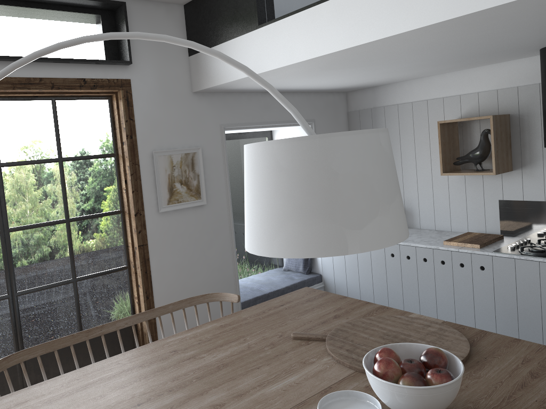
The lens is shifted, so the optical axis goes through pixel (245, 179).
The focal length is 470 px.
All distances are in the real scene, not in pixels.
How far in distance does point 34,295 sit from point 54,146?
3.38 ft

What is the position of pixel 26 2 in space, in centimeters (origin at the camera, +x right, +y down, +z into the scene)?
(-147, -118, 315)

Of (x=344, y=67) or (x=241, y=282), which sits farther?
(x=241, y=282)

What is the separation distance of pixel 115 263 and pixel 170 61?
1.61 m

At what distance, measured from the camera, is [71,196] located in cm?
336

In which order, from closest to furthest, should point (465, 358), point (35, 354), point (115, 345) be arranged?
point (465, 358)
point (35, 354)
point (115, 345)

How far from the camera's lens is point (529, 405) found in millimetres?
1531

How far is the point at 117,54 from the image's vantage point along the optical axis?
3541 mm

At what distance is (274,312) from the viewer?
8.53 ft

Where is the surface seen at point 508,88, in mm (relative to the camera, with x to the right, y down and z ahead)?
(2066, -713, 3704)

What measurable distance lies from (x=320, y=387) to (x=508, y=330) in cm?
227

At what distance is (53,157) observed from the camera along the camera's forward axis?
129 inches

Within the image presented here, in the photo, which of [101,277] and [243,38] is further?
[101,277]

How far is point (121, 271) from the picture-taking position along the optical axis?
11.8ft

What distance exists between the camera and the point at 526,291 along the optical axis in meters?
3.23

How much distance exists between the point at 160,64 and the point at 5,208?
1519 millimetres

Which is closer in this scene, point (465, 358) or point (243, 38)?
point (465, 358)

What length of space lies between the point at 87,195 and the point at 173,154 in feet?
2.34

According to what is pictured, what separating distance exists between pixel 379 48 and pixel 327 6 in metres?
0.37

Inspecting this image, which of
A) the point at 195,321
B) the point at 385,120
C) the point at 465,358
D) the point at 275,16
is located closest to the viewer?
the point at 465,358

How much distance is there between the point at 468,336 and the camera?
6.80 ft

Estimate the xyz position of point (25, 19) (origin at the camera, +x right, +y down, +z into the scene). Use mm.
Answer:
(-1479, -1071, 3152)

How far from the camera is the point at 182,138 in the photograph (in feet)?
12.3
